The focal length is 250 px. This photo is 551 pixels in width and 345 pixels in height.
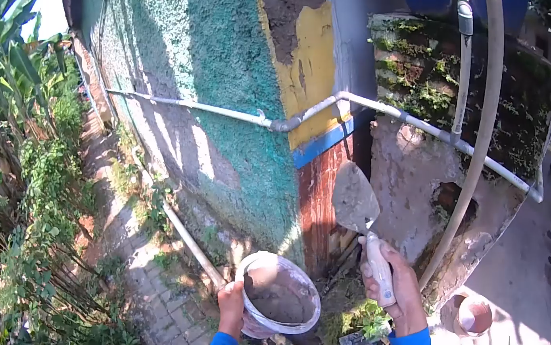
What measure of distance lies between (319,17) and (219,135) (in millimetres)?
632

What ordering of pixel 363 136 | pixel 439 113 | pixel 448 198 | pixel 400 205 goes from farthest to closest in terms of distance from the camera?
pixel 363 136
pixel 400 205
pixel 448 198
pixel 439 113

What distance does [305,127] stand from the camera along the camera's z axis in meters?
0.73

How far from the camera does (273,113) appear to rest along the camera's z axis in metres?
0.67

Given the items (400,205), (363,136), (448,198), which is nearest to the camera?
(448,198)

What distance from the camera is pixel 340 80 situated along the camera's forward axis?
0.77 m

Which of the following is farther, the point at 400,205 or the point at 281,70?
the point at 400,205

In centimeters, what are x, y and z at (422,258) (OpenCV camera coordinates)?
(63.1, 34.6, 85.7)

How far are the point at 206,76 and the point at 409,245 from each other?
3.445 ft

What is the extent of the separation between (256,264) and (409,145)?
1.922 ft

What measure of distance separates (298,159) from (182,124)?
93.8 centimetres

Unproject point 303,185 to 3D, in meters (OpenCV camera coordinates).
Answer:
(0.095, 0.042, 0.822)

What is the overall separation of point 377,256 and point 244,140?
64.7 centimetres

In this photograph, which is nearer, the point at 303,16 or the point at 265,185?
the point at 303,16

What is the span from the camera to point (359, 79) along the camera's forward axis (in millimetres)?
841

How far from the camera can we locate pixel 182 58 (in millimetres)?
883

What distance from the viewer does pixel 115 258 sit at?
6.132ft

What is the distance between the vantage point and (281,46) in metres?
0.57

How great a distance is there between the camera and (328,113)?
0.80 m

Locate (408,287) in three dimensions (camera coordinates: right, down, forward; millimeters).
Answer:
(205, 167, 301)

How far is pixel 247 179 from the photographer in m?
1.05

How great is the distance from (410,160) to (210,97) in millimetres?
747
